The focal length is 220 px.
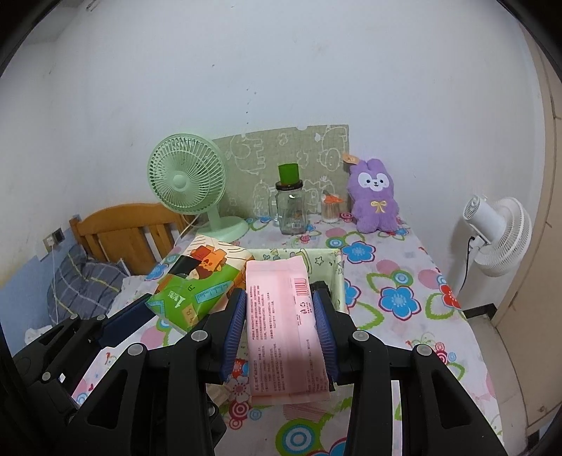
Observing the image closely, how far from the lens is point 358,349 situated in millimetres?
69

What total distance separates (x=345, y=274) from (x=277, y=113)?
1.596ft

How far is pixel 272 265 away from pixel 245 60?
0.657 meters

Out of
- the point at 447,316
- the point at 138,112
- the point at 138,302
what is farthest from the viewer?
the point at 138,112

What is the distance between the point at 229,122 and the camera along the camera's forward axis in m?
0.587

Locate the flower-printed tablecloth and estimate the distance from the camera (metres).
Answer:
(397, 266), 0.410 metres

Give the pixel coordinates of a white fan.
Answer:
[498, 235]

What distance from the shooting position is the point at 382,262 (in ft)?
1.417

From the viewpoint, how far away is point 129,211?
75.9 cm

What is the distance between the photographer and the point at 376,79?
1.496ft

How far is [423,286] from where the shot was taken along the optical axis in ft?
1.130

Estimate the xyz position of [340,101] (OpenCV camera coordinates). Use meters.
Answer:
(0.177, -0.402, 0.515)

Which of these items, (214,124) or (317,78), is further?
(214,124)

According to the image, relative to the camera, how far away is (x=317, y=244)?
531 mm

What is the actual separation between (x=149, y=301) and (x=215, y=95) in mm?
655

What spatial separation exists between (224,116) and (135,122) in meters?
0.380

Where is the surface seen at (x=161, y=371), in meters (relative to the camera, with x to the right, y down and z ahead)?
(-0.044, 0.049, 0.061)

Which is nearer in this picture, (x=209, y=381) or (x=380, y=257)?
(x=209, y=381)

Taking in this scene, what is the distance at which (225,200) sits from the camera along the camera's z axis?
723mm
